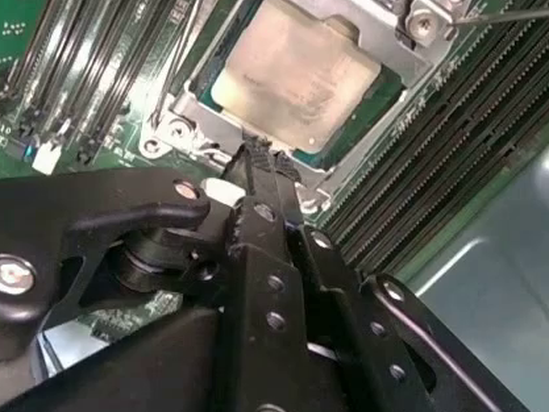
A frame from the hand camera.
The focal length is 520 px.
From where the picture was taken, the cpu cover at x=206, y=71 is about 16.5 cm away.
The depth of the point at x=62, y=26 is 15.6 cm.
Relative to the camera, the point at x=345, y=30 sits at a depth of 16.0 cm.
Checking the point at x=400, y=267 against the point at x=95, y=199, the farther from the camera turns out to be the point at x=400, y=267.
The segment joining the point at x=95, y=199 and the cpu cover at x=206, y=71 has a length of 8.5 cm.
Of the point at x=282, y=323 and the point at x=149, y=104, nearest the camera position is the point at x=282, y=323.
